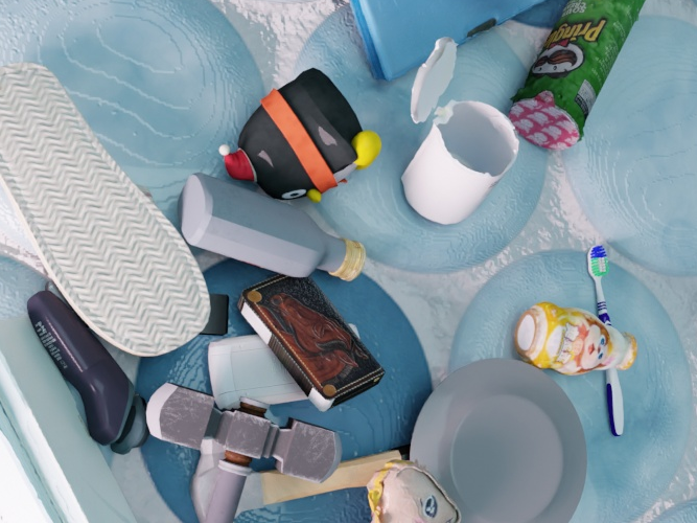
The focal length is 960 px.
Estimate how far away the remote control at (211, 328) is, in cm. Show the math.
Edges: (44, 289), (229, 303)
Real span parallel to the image plane ≈ 15.2 cm
Span in the image = sqrt((229 - 44)^2 + (303 - 289)^2) = 186 px
Distance = focal length * real span / span in the image = 960 * 15.2 / 186 = 78.5 cm
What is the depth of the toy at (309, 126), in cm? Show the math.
Edges: (230, 176), (336, 86)
Real span parallel to the image plane ≈ 11.8 cm
Span in the image = sqrt((336 - 230)^2 + (176 - 86)^2) = 139 px
Distance = focal length * real span / span in the image = 960 * 11.8 / 139 = 81.5 cm
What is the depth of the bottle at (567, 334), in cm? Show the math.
Edges: (515, 327), (636, 358)
Real span parallel to the image plane ≈ 11.5 cm
Span in the image = sqrt((636 - 515)^2 + (358 - 327)^2) = 125 px
Distance = focal length * real span / span in the image = 960 * 11.5 / 125 = 88.3 cm
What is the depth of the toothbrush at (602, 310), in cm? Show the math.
Edges: (595, 244), (616, 435)
Real span parallel to the image plane ≈ 18.6 cm
Span in the image = sqrt((616 - 595)^2 + (435 - 244)^2) = 192 px
Distance = focal length * real span / span in the image = 960 * 18.6 / 192 = 93.0 cm
